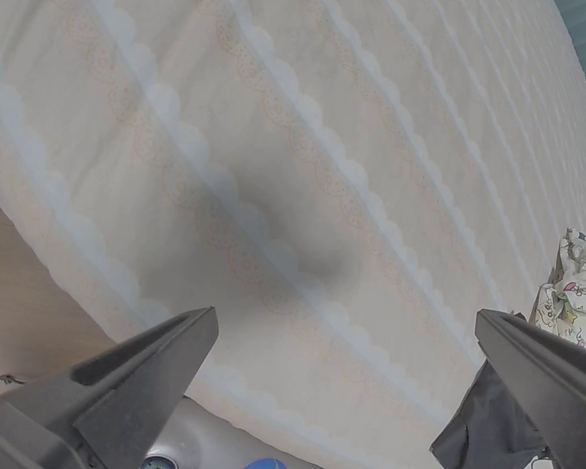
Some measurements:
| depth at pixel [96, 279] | 0.139 m |
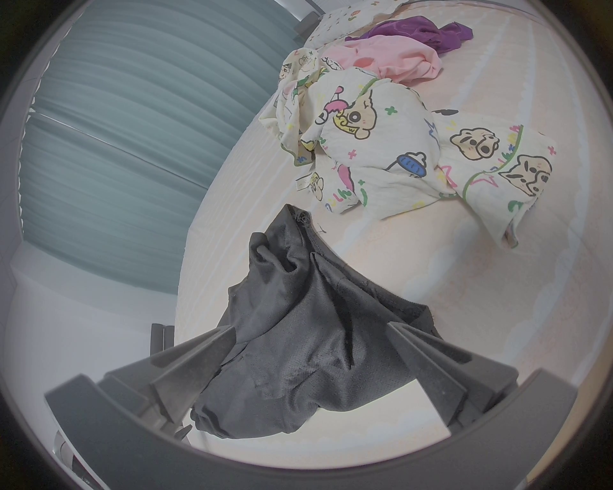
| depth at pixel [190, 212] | 1.415 m |
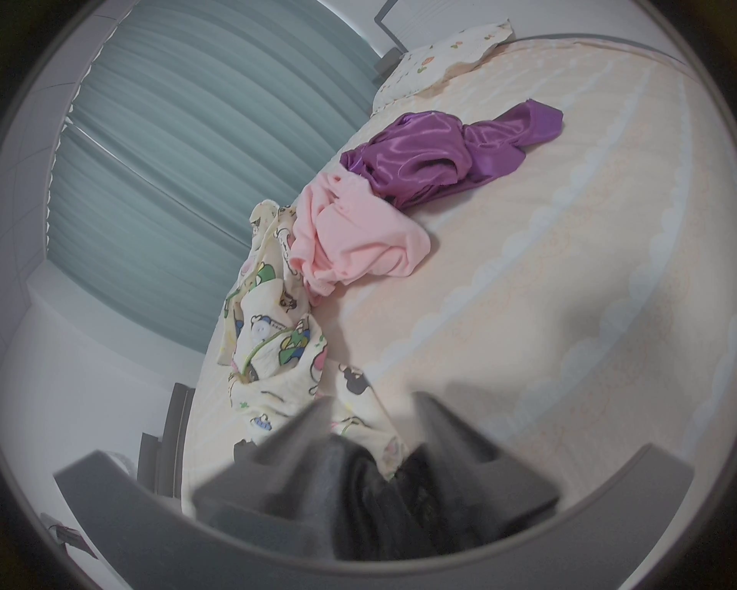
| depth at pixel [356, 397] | 0.139 m |
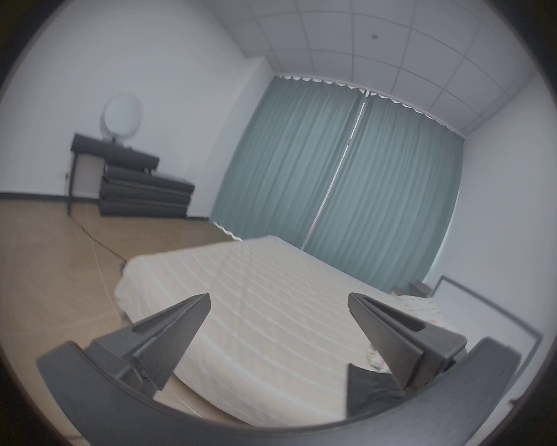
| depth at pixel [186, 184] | 1.854 m |
